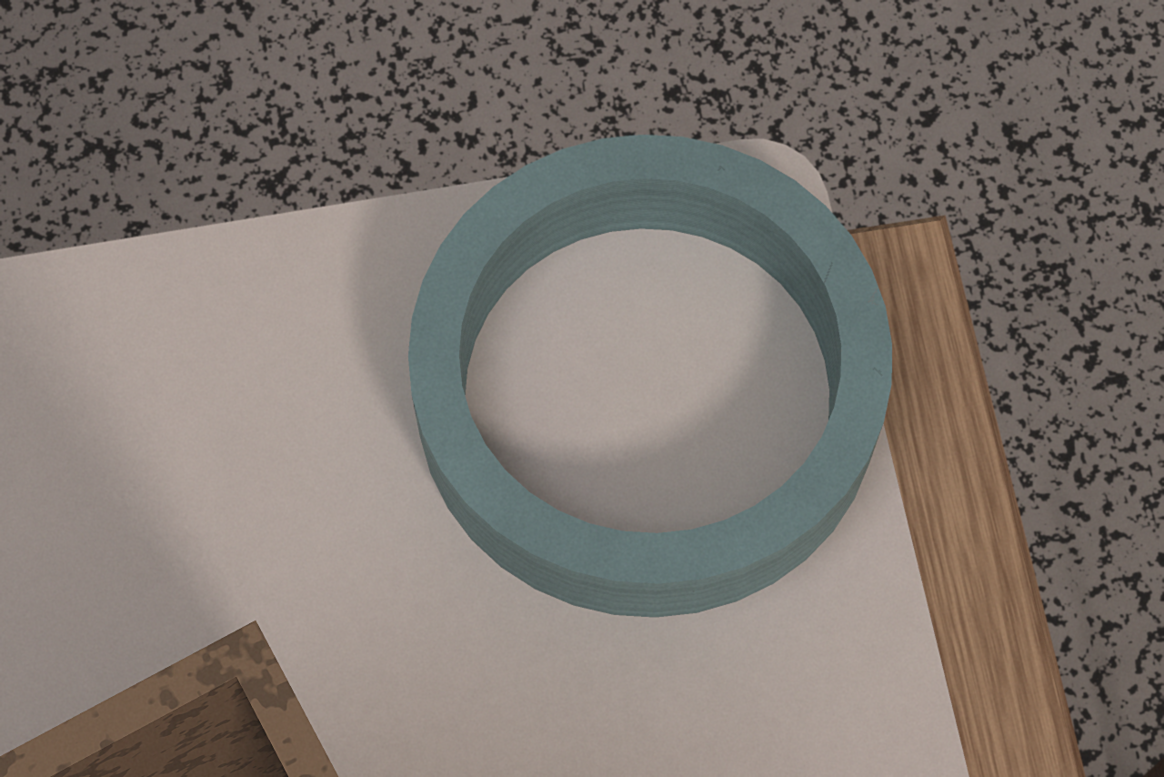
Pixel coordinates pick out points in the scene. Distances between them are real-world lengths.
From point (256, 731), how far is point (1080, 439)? 119.4 cm.
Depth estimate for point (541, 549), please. 43.6 cm.
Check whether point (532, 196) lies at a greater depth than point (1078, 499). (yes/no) No.
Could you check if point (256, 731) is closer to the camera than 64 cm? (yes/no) Yes.
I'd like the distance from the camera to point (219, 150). 151.6 cm.
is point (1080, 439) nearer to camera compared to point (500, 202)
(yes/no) No.
